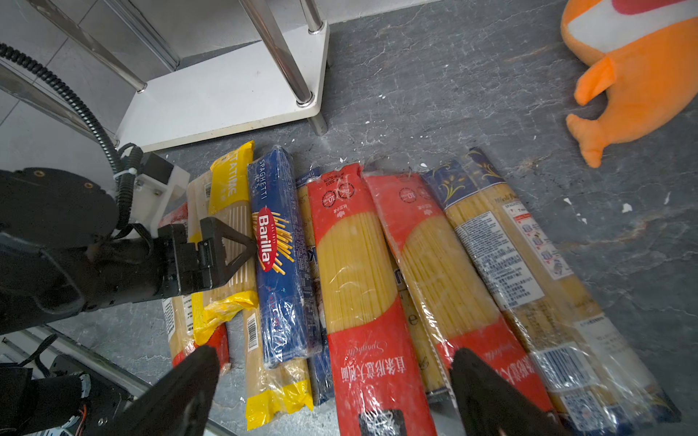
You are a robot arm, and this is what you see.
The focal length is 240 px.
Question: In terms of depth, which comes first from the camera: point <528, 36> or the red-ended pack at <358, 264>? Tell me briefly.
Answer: Looks like the red-ended pack at <358, 264>.

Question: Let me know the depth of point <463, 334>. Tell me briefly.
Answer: Roughly 8.5 inches.

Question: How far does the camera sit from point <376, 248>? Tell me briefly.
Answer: The camera is 10.4 inches from point <376, 248>.

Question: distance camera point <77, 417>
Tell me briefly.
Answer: That's 14.5 inches.

